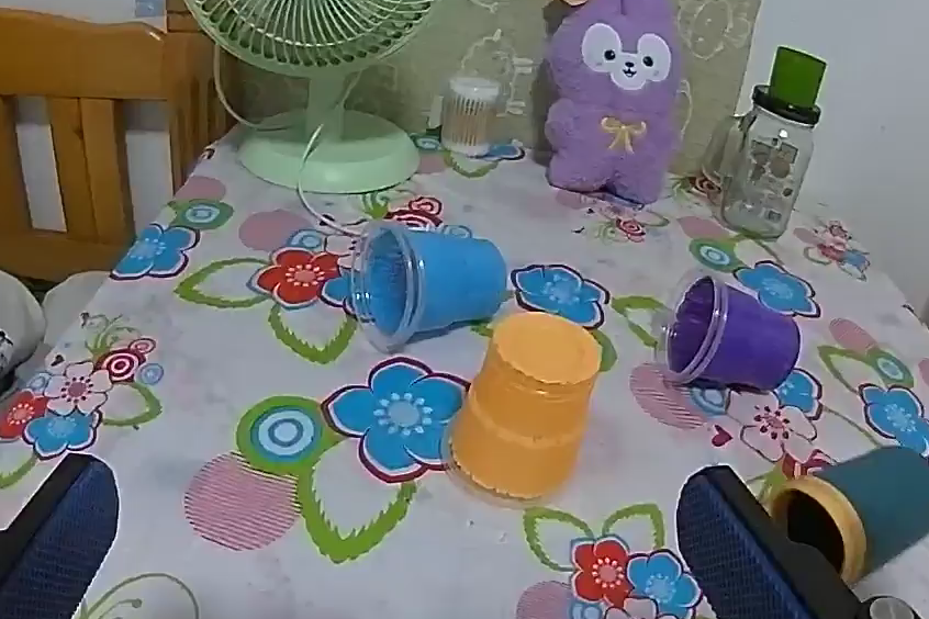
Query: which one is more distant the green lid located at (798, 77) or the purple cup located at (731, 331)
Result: the green lid
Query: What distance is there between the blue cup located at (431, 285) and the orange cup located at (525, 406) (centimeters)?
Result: 11.4 cm
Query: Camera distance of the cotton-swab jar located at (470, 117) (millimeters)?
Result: 676 mm
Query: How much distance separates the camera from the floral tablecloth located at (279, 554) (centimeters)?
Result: 28.4 cm
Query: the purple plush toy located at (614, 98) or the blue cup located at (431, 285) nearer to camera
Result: the blue cup
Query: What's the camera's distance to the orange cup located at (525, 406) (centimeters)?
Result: 29.5 cm
